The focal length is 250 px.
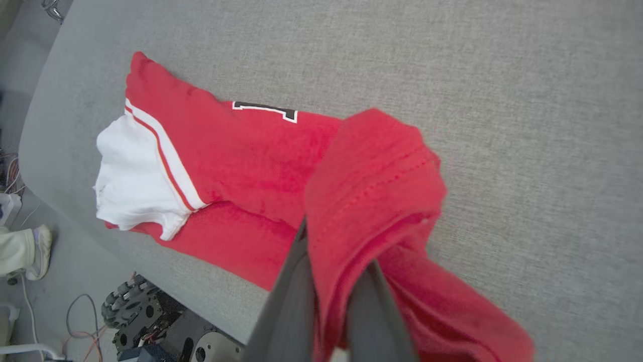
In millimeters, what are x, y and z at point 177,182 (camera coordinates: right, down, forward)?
(-121, 3, 209)

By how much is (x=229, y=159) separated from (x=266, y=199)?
0.046 meters

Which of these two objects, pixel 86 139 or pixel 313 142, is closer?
pixel 313 142

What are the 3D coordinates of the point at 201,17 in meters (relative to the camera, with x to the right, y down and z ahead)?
(-0.128, -0.174, 0.260)

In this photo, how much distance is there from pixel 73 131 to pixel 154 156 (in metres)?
0.247

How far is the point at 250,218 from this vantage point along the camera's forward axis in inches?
7.89

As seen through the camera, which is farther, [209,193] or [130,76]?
[130,76]

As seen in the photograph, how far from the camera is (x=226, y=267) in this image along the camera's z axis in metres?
0.205

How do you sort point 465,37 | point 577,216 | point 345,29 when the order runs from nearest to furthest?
1. point 577,216
2. point 465,37
3. point 345,29

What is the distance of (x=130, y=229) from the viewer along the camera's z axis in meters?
0.244

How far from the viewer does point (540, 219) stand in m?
0.135

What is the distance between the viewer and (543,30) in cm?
14.6

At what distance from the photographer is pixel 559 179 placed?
0.439 feet

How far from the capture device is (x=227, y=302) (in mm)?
219

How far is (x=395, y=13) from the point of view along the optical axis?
0.181m

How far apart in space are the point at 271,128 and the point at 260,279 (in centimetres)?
11.6

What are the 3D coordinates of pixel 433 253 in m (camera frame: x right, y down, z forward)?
(0.071, 0.046, 0.154)

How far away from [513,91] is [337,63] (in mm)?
119

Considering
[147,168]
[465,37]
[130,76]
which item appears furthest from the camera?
[130,76]

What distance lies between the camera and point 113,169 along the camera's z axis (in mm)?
240

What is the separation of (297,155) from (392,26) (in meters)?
0.118

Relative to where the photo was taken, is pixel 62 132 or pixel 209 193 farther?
pixel 62 132

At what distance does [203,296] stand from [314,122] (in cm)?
19.1
